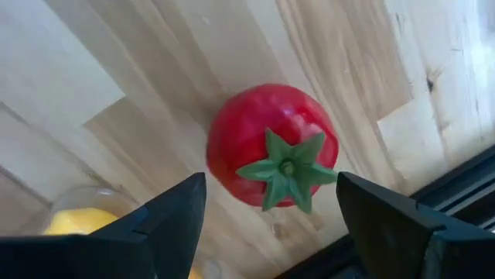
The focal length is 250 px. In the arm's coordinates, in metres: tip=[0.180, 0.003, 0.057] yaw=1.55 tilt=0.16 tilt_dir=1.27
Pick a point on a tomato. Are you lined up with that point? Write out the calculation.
Tomato: pixel (272, 147)
Going straight down, the gripper lands at: (271, 171)
Gap right in the image ~ 0.001 m
Gap up in the image ~ 0.012 m
Image right, in the arm's axes = (cos(yaw), sin(yaw)) = (cos(1.55), sin(1.55)) = (0.021, 1.000)
Image up, in the arm's axes = (-sin(yaw), cos(yaw)) = (-1.000, 0.021)
Move = gap right * image right + gap up * image up = 0.001 * (0.021, 1.000) + 0.012 * (-1.000, 0.021) = (-0.012, 0.001) m
New position = tip + move = (0.180, 0.003) + (-0.012, 0.001) = (0.168, 0.004) m
Length of the move = sqrt((-0.012)**2 + 0.001**2) = 0.012 m
Lined up (within 0.02 m)? 0.012 < 0.02, so yes
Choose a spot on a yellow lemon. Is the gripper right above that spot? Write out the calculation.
Yellow lemon: pixel (80, 221)
Going straight down, the gripper lands at: (271, 171)
Gap right in the image ~ -0.112 m
Gap up in the image ~ -0.048 m
Image right, in the arm's axes = (cos(yaw), sin(yaw)) = (cos(1.55), sin(1.55)) = (0.021, 1.000)
Image up, in the arm's axes = (-sin(yaw), cos(yaw)) = (-1.000, 0.021)
Move = gap right * image right + gap up * image up = -0.112 * (0.021, 1.000) + (-0.048) * (-1.000, 0.021) = (0.046, -0.113) m
New position = tip + move = (0.180, 0.003) + (0.046, -0.113) = (0.226, -0.110) m
Length of the move = sqrt(0.046**2 + (-0.113)**2) = 0.122 m
Lined up (within 0.02 m)? 0.122 >= 0.02, so no
